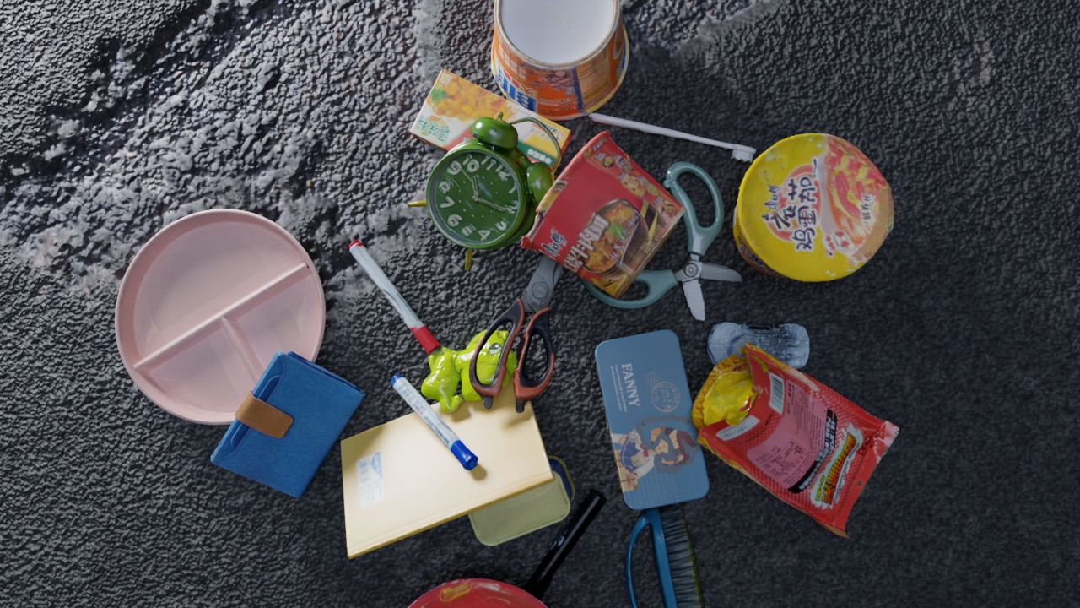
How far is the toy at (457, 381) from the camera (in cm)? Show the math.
Edge pixels: (420, 391), (516, 355)
Physical size across the view ≈ 10.6 cm
Size in pixels = sqrt((516 - 420)^2 + (391 - 355)^2) = 103 px
Focal length ≈ 770 px
Distance from the camera = focal length * physical size / size in pixels = 770 * 10.6 / 103 = 79.2 cm
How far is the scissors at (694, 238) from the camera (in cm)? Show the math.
Edge pixels: (709, 174), (609, 306)
Physical size across the view ≈ 17.3 cm
Size in pixels = sqrt((709 - 609)^2 + (306 - 174)^2) = 166 px
Distance from the camera = focal length * physical size / size in pixels = 770 * 17.3 / 166 = 80.2 cm
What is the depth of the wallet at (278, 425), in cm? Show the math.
Edge pixels: (322, 366), (252, 480)
Physical size across the view ≈ 13.6 cm
Size in pixels = sqrt((322 - 252)^2 + (480 - 366)^2) = 134 px
Distance from the camera = focal length * physical size / size in pixels = 770 * 13.6 / 134 = 78.1 cm
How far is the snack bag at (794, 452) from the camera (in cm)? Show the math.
Edge pixels: (702, 385), (868, 481)
Physical size across the view ≈ 18.6 cm
Size in pixels = sqrt((868 - 702)^2 + (481 - 385)^2) = 192 px
Distance from the camera = focal length * physical size / size in pixels = 770 * 18.6 / 192 = 74.6 cm
